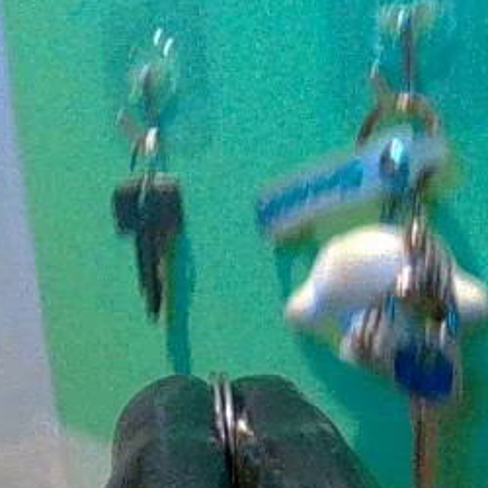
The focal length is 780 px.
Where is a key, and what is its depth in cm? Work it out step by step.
Pixel: (145, 202)
Edges: (144, 175), (158, 312)
Size in the image = √((158 − 144)² + (312 − 175)²) = 138 px
True size ≈ 5.0 cm
Distance = focal length × true size / size in the image = 780 × 5.0 / 138 = 28.3 cm
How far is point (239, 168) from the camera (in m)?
0.26
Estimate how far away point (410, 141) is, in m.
0.20
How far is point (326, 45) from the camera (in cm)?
22.1
